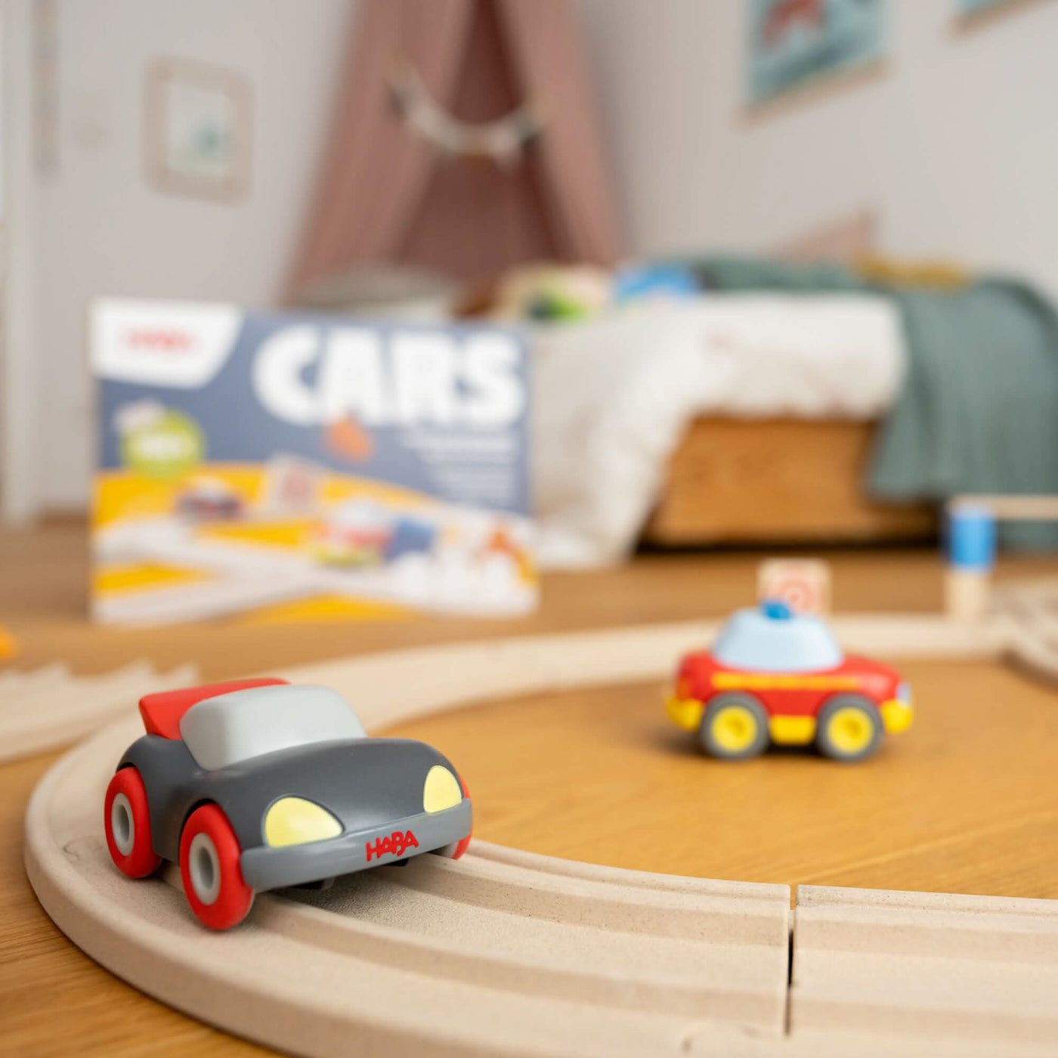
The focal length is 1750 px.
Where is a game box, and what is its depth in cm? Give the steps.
Location: (306, 465)
Endpoints: (100, 453), (528, 481)
Span in pixels = √((528 − 100)² + (481 − 453)²) = 429 px
Real span ≈ 28.5 cm
Depth = focal length × real span / span in pixels = 1750 × 28.5 / 429 = 116.3 cm
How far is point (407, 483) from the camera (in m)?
1.182
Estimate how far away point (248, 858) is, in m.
0.645
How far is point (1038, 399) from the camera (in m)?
1.705
